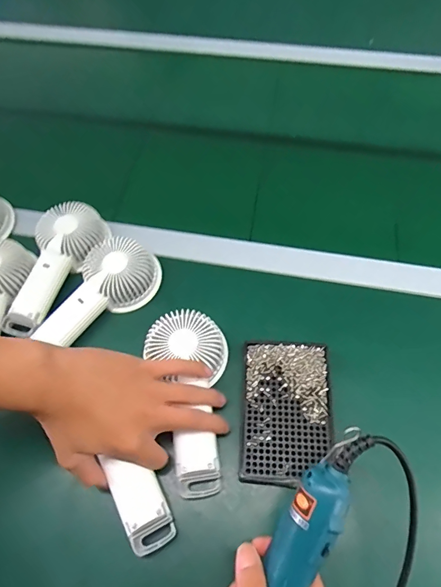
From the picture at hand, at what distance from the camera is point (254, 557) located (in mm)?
304

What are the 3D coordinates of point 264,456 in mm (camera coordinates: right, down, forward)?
(42, 155, 388)

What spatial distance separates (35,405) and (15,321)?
16.2 cm

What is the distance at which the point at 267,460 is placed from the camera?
15.21 inches

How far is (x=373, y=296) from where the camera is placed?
1.612 ft

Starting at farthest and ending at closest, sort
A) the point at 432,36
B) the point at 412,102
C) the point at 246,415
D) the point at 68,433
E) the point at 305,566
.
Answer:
the point at 432,36 > the point at 412,102 > the point at 246,415 > the point at 68,433 > the point at 305,566

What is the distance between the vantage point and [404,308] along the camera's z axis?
1.588ft

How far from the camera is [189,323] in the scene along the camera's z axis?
0.429m

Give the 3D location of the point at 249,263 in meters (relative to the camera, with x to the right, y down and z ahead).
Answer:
(0.036, -0.037, 0.507)

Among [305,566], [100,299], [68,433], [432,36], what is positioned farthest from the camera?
[432,36]

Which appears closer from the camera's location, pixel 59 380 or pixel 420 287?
pixel 59 380

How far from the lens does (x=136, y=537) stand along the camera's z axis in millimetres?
351

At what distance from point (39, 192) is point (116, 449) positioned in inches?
35.56

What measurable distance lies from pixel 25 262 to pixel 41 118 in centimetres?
41.7

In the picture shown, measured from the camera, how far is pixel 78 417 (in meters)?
0.324

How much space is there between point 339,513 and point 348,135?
0.697 m

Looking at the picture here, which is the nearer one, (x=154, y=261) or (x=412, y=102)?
(x=154, y=261)

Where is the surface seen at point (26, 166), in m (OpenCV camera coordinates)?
(-0.436, -0.286, 0.920)

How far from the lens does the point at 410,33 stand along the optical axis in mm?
873

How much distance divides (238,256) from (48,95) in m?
0.485

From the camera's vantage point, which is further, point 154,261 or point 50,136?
point 50,136

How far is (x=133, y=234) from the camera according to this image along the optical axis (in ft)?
1.730

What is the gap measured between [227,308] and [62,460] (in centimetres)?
21.8
